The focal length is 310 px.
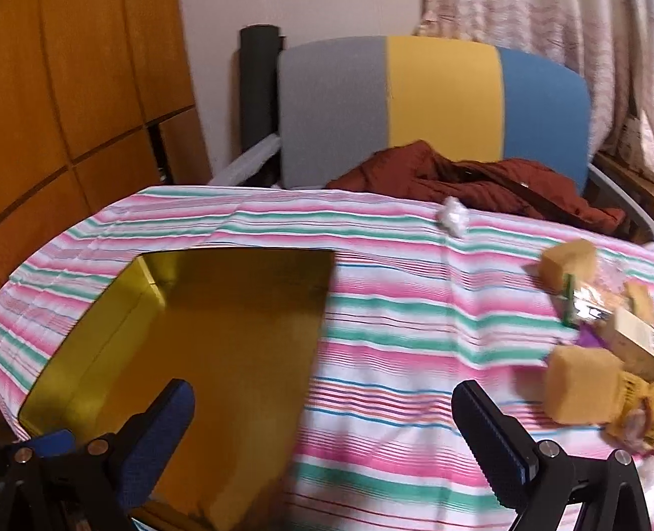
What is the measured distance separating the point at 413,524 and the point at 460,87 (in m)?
1.05

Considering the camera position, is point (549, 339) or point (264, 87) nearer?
point (549, 339)

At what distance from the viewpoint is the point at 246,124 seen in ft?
3.61

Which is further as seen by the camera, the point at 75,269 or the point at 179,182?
the point at 179,182

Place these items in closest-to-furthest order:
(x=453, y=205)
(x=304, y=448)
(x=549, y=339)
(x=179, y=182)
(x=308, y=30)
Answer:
(x=304, y=448), (x=549, y=339), (x=453, y=205), (x=308, y=30), (x=179, y=182)

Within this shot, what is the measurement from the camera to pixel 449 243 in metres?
0.39

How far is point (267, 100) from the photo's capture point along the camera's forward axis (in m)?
1.04

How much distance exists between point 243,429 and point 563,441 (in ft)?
0.86

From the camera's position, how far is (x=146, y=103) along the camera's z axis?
0.91m

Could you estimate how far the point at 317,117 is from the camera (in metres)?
0.95

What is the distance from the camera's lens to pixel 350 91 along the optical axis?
0.90m

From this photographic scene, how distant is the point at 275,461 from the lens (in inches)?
7.46

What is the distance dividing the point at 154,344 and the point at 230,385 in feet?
0.38

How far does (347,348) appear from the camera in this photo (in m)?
0.27

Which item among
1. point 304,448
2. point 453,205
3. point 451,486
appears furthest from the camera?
point 453,205

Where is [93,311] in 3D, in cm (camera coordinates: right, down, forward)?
(-26.8, 4.7, 27.7)

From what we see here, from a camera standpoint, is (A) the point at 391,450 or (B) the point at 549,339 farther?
(B) the point at 549,339

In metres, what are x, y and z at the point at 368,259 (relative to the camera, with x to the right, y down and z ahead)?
(0.049, -0.007, 0.364)

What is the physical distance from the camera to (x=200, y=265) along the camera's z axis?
0.35 meters

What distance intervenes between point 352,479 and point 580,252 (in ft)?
1.14

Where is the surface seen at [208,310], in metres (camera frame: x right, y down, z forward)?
(-0.133, 0.049, 0.326)

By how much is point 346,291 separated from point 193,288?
19.1cm

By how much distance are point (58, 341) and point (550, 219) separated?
87.3 cm
